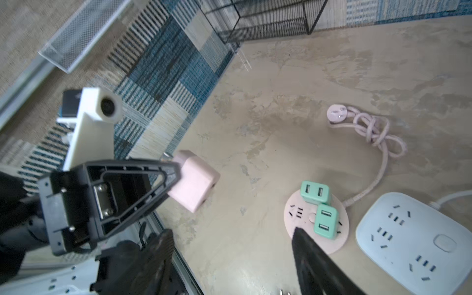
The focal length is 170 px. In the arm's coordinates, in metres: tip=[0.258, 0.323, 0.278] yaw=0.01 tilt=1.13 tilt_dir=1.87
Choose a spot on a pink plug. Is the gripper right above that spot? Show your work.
Pink plug: at (189, 192)
Going straight down, the gripper lands at: (311, 254)
Error right in the image ~ -0.056 m
Error up in the image ~ 0.041 m
Image right, in the arm's axes = (cos(yaw), sin(yaw)) = (cos(0.01), sin(0.01)) = (1.000, 0.010)
Image up, in the arm's axes = (-sin(yaw), cos(yaw)) = (-0.010, 1.000)
Move = error right * image right + error up * image up = -0.056 * (1.000, 0.010) + 0.041 * (-0.010, 1.000) = (-0.056, 0.040) m
Target = tip + move = (0.258, 0.323) + (-0.056, 0.040) = (0.202, 0.363) m
Distance to move = sqrt((-0.056)**2 + 0.040**2) = 0.069 m
Lined up (within 0.02 m)? 0.069 >= 0.02, so no
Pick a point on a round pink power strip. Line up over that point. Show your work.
Round pink power strip: at (299, 211)
Going straight down, the gripper lands at: (311, 254)
Error right in the image ~ -0.001 m
Error up in the image ~ 0.060 m
Image right, in the arm's axes = (cos(yaw), sin(yaw)) = (cos(0.01), sin(0.01)) = (1.000, 0.010)
Image up, in the arm's axes = (-sin(yaw), cos(yaw)) = (-0.010, 1.000)
Move = error right * image right + error up * image up = -0.001 * (1.000, 0.010) + 0.060 * (-0.010, 1.000) = (-0.002, 0.060) m
Target = tip + move = (0.258, 0.323) + (-0.002, 0.060) = (0.256, 0.383) m
Distance to move = sqrt((-0.002)**2 + 0.060**2) = 0.060 m
Lined up before moving (within 0.02 m)? 0.060 >= 0.02, so no
